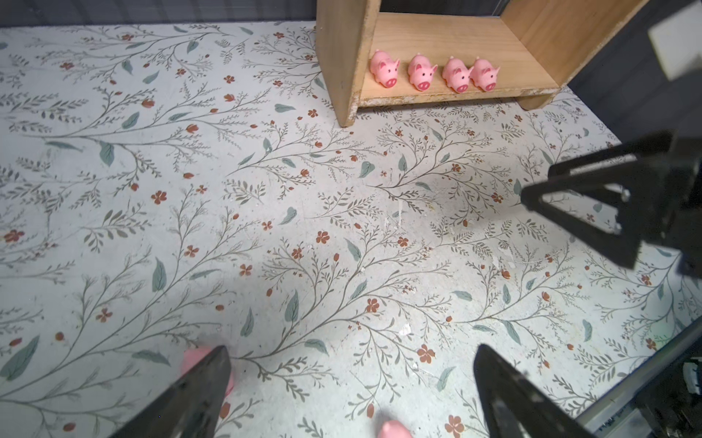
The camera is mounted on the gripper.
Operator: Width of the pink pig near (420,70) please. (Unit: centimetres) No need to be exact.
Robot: 4 centimetres
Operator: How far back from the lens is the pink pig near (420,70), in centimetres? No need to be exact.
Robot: 34 centimetres
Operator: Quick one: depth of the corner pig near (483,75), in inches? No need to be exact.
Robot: 14 inches
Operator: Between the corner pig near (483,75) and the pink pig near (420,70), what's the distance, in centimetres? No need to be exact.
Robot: 11 centimetres
